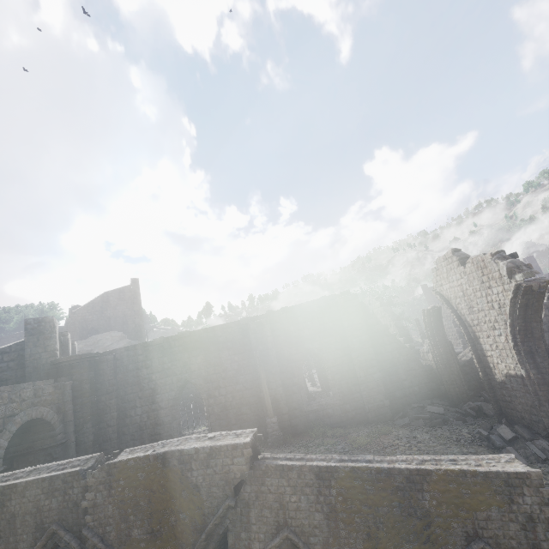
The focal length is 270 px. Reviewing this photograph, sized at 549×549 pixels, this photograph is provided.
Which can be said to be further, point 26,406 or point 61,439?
point 61,439

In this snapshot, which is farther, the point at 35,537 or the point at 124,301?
the point at 124,301

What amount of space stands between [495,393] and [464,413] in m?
2.72

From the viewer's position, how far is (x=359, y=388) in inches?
612

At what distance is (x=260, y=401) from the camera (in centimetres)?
1578

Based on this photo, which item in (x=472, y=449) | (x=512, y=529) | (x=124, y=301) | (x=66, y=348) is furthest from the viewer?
(x=124, y=301)

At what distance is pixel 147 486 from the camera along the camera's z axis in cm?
682

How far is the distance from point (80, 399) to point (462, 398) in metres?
20.6

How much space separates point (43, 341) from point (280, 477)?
16.1 meters

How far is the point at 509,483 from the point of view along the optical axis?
5863mm

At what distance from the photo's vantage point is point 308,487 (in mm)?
6340

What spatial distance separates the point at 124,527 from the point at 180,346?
10366 millimetres

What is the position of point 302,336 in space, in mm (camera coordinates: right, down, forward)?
(1681, 3749, 16547)

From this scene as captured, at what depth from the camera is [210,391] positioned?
52.4ft

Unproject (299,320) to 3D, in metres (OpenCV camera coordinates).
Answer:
(1.54, 2.80, 16.75)

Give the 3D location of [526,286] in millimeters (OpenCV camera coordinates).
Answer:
(8061, 398, 8789)

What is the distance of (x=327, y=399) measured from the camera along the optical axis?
15883 millimetres

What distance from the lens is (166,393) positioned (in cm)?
1606

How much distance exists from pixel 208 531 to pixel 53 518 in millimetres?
4564

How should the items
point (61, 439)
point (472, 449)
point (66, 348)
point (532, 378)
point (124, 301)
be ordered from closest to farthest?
point (532, 378)
point (472, 449)
point (61, 439)
point (66, 348)
point (124, 301)

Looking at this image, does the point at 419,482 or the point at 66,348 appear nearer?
the point at 419,482

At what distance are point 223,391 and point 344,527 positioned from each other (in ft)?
35.9

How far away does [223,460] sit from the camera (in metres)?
6.63
